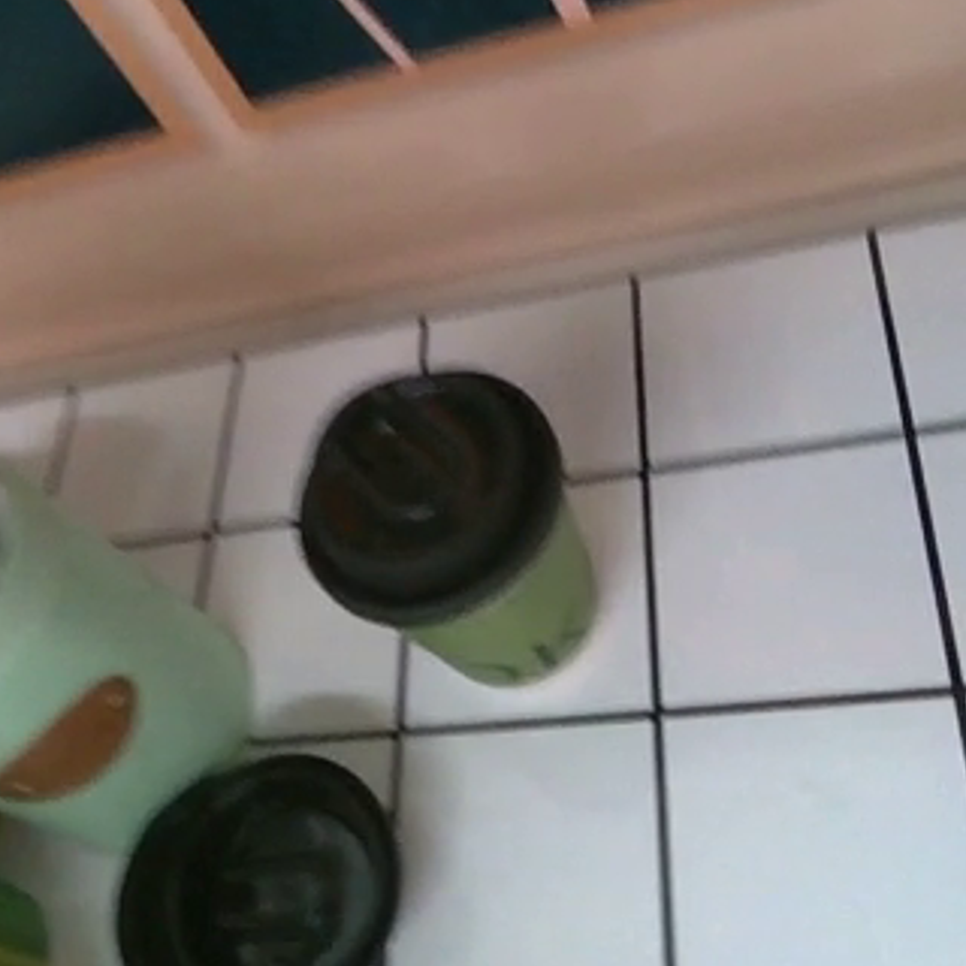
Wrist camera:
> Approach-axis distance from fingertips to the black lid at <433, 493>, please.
approx. 24.5 cm
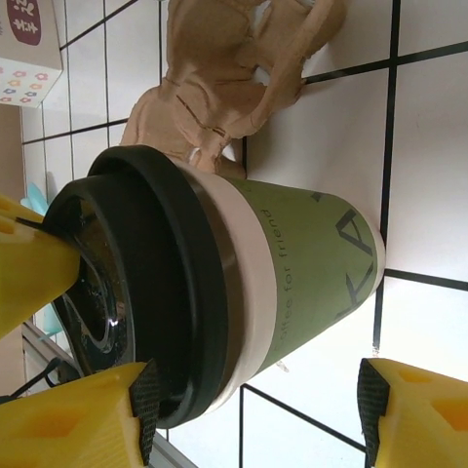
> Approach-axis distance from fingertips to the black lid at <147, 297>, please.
approx. 0.8 cm
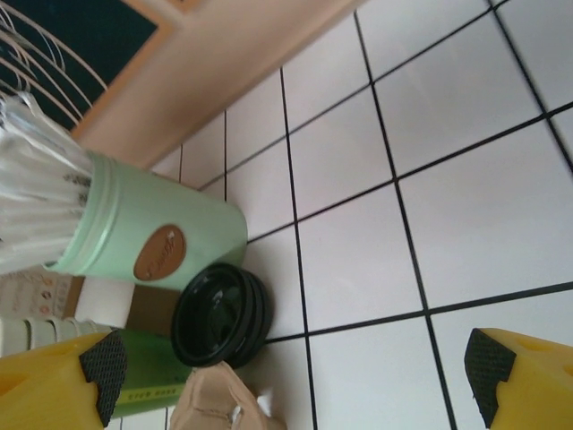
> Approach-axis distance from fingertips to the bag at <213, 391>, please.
approx. 13.1 cm
